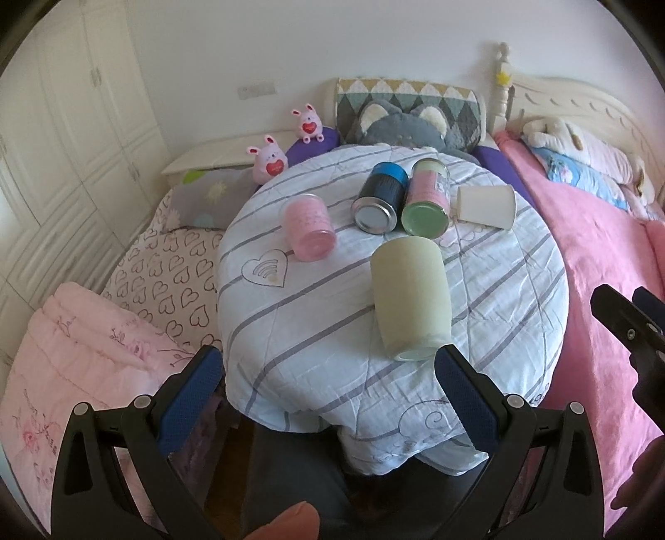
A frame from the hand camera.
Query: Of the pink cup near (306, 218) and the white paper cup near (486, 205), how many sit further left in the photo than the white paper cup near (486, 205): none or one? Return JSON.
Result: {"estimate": "one"}
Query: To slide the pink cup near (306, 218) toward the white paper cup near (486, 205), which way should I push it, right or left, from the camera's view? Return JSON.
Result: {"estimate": "right"}
